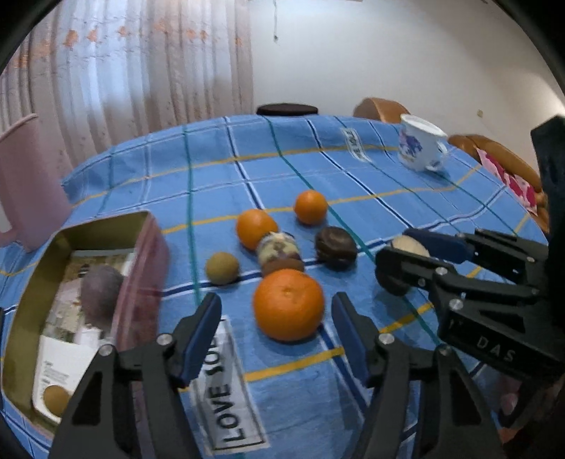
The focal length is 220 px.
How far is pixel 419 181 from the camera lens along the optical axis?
311mm

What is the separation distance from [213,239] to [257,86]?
8.285ft

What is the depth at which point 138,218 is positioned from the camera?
0.546ft

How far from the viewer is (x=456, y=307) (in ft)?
0.202

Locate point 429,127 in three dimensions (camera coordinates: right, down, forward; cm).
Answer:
(30.9, -23.0, 30.9)

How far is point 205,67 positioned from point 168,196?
170.4cm

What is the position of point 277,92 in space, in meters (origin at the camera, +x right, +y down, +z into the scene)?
(0.011, -1.700, 2.046)

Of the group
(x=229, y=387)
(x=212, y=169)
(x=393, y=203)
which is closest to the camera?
(x=229, y=387)

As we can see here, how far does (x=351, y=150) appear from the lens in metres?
0.378

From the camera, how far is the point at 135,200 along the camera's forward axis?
0.869 feet

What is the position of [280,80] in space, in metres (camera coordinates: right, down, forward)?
(0.051, -1.821, 1.947)

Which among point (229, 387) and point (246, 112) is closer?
point (229, 387)

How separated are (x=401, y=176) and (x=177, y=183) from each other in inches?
14.47

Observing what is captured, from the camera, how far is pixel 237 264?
16.6cm

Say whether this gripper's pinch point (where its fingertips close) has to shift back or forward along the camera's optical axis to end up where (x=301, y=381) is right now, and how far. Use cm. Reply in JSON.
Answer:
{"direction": "back", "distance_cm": 2.0}

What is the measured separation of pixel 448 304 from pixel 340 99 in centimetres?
261.3

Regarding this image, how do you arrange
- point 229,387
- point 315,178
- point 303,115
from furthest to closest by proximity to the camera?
1. point 303,115
2. point 315,178
3. point 229,387

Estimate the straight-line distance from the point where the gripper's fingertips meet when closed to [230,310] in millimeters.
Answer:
41

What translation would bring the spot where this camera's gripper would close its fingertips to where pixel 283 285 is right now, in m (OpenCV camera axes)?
(0.005, -0.009, -0.004)

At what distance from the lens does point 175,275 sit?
0.171m

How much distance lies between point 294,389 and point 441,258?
133 mm

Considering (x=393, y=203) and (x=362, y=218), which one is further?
(x=393, y=203)

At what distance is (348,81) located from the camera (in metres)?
1.810

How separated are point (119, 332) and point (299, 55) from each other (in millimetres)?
2674

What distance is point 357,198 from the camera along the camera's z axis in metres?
0.259

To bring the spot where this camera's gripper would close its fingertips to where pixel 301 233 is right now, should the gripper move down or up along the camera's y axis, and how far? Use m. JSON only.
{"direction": "up", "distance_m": 0.042}

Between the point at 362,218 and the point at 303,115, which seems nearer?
the point at 362,218
